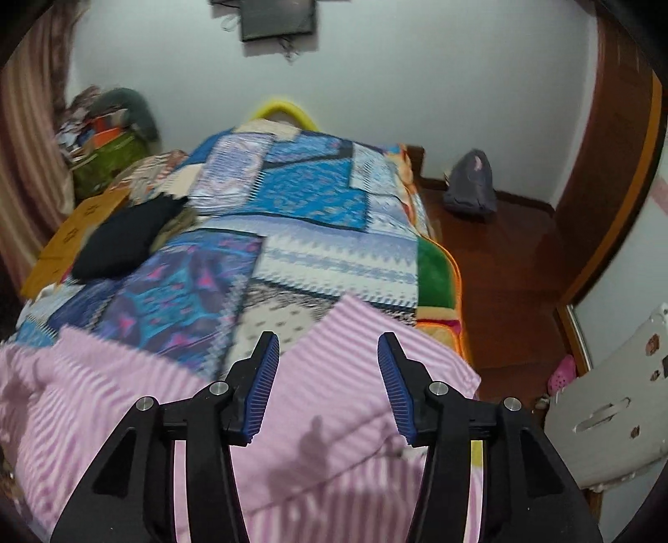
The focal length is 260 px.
1. Which has more distance from the camera: the surface at [337, 469] or the surface at [397, 198]? Return JSON.
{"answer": "surface at [397, 198]"}
2. Any idea how far the surface at [416, 153] is from the surface at [304, 431]? Answer in centimeters. Return JSON.
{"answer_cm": 93.8}
3. Would you say the surface at [216, 370] is behind the grey bag, depth-wise, from the camera's view? Return JSON.
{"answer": false}
